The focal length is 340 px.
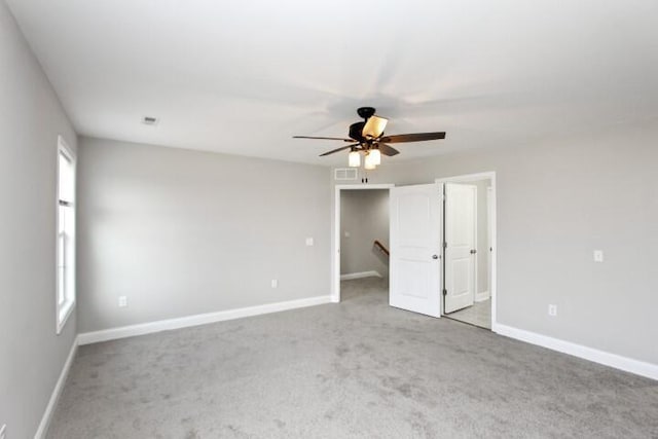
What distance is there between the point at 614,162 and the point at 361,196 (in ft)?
18.1

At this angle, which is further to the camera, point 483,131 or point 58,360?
point 483,131

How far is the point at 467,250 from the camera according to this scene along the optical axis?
18.2 feet

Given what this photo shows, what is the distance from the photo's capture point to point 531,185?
160 inches

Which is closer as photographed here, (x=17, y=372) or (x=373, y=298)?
(x=17, y=372)

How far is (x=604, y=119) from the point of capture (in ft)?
10.5

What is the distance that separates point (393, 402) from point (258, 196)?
3478 mm

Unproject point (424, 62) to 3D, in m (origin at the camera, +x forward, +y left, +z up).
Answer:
(2.08, -0.58, 0.96)

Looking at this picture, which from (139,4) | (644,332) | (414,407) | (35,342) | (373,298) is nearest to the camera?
(139,4)

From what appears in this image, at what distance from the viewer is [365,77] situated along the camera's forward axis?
2.29 m

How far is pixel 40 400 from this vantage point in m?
2.21

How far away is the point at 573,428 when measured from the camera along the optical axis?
7.71ft

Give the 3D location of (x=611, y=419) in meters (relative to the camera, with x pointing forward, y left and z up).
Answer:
(2.46, -2.04, -1.45)

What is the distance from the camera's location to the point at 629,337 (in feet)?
10.8

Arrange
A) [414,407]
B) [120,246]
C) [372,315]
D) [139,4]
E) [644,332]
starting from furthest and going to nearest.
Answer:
[372,315] > [120,246] > [644,332] > [414,407] > [139,4]

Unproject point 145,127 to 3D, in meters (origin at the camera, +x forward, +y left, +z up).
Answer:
(3.60, 1.94, 0.97)

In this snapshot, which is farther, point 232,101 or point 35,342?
point 232,101

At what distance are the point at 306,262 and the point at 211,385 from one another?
291cm

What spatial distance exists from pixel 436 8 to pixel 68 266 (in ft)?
13.7

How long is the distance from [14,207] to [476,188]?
5784 millimetres

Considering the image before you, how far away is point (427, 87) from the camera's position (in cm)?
247

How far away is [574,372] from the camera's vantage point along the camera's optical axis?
3.21 meters

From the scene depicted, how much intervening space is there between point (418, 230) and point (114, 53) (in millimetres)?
4391
